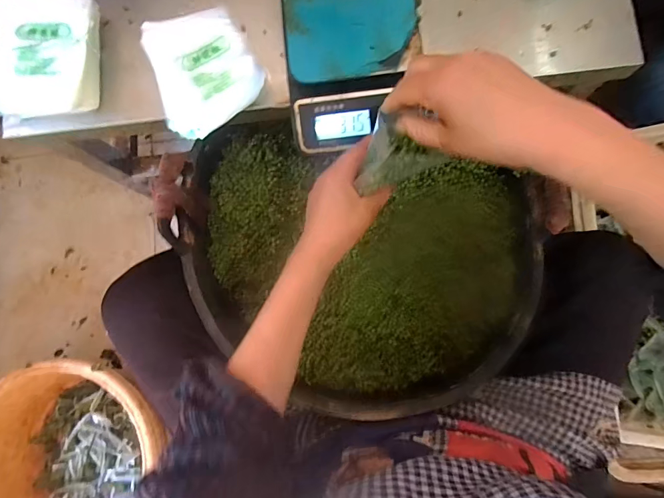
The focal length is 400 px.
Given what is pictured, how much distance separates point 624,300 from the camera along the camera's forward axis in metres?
0.49

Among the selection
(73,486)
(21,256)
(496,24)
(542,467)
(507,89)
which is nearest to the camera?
(507,89)

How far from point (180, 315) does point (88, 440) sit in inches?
25.04

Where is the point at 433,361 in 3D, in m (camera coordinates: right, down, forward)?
(0.126, 0.140, 0.491)

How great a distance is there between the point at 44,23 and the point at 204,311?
0.41 meters

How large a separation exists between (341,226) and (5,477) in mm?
939

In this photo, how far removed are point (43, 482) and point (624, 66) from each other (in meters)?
1.30

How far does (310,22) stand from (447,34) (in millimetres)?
173

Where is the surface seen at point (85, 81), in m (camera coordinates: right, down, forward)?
(-0.302, -0.206, 0.484)

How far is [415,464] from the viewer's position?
12.41 inches

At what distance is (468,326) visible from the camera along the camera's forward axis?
0.48 metres

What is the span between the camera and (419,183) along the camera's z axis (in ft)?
1.82

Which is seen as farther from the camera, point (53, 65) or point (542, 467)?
point (53, 65)

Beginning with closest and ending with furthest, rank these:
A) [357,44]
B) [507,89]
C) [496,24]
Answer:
[507,89] → [357,44] → [496,24]

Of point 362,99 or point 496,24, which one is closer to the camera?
point 362,99

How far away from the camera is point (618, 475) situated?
0.58 m

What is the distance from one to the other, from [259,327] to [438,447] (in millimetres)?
207

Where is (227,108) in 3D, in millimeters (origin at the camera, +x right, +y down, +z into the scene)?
(-128, -172, 483)

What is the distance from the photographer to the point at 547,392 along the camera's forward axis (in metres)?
0.46

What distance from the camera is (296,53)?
444 mm

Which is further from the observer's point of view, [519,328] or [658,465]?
[658,465]

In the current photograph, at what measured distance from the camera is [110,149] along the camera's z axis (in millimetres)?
688

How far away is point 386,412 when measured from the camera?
41.1cm
